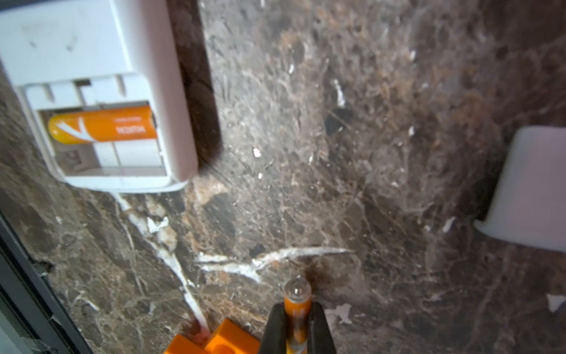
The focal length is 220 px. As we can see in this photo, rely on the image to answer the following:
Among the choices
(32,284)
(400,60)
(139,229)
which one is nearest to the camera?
(400,60)

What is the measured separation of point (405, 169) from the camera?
74mm

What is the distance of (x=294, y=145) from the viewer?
0.080 m

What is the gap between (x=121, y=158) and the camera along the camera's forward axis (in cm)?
8.1

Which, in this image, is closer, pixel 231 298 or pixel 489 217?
pixel 489 217

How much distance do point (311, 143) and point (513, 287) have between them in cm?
9.2

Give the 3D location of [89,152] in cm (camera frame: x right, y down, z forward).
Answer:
(-7.0, -0.8, 8.4)

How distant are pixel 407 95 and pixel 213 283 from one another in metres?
0.111

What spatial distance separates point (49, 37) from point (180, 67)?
3.2cm

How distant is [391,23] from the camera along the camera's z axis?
0.206 feet

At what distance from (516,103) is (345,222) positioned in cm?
6.1

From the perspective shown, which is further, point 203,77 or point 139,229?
point 139,229

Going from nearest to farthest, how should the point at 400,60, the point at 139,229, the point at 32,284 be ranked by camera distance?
the point at 400,60, the point at 139,229, the point at 32,284

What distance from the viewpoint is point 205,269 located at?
0.109m

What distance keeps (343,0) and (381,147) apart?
41mm

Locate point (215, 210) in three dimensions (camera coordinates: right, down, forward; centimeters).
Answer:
(-2.8, 1.4, 9.6)

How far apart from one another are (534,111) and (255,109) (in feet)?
0.273

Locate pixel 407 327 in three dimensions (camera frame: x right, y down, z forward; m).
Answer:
(0.056, 0.063, 0.094)

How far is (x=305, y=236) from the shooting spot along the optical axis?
91mm

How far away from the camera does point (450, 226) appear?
0.250ft

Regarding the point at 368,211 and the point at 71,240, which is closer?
the point at 368,211

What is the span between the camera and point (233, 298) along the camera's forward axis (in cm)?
11.1

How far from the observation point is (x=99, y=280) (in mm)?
129
